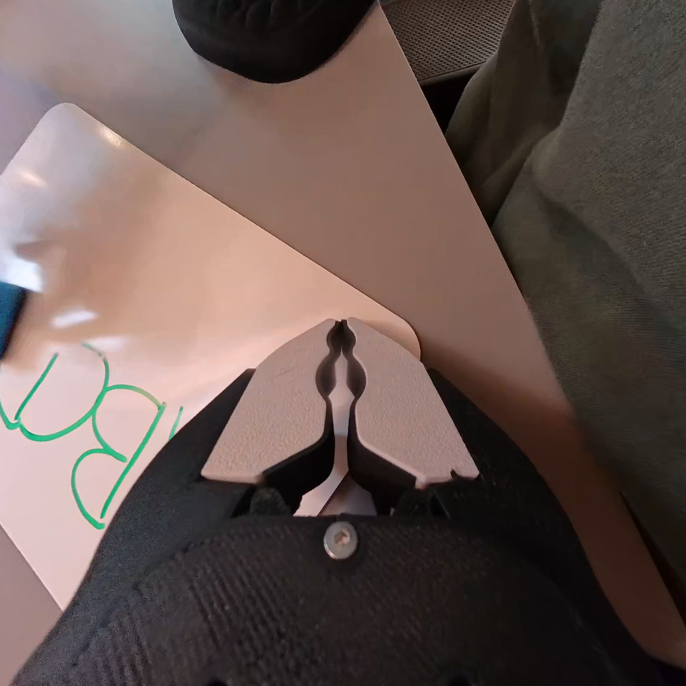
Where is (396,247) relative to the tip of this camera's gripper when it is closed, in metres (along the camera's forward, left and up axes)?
(0.006, -0.029, 0.041)

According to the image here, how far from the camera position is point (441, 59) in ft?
0.803

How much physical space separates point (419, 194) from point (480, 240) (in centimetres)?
4.0

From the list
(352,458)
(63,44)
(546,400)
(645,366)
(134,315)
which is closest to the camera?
(352,458)

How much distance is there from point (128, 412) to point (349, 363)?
14.5 cm

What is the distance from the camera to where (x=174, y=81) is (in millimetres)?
195

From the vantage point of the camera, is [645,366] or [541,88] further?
[541,88]

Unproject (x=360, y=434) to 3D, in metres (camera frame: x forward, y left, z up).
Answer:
(0.073, -0.005, -0.023)

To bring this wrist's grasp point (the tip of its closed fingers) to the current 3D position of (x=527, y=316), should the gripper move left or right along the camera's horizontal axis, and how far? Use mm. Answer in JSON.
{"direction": "right", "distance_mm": 87}

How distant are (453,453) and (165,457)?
6.8cm

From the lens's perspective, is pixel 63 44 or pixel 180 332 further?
pixel 63 44

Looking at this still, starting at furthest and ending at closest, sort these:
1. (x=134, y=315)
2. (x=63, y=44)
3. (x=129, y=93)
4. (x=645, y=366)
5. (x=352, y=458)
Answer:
1. (x=63, y=44)
2. (x=129, y=93)
3. (x=134, y=315)
4. (x=645, y=366)
5. (x=352, y=458)

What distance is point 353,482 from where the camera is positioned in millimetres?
139

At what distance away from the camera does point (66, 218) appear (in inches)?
7.68

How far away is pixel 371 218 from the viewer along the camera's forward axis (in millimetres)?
155

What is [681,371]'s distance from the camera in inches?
3.69

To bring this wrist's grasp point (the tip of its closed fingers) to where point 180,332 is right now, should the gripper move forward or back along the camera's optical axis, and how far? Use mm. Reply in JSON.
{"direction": "forward", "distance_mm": 22}

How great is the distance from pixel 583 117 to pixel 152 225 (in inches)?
8.66

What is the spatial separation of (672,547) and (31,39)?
1.656ft

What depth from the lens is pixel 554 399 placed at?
0.128 metres

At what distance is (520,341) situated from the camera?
0.134 m

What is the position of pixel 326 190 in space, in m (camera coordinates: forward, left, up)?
(0.163, 0.009, 0.086)

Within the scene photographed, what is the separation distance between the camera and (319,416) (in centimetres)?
7.9

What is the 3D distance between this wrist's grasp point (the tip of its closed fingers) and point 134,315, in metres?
0.129

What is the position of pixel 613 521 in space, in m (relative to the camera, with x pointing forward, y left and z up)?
(0.118, -0.111, -0.073)

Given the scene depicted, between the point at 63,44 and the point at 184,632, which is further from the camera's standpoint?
the point at 63,44

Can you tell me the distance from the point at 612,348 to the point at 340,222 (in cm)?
13.4
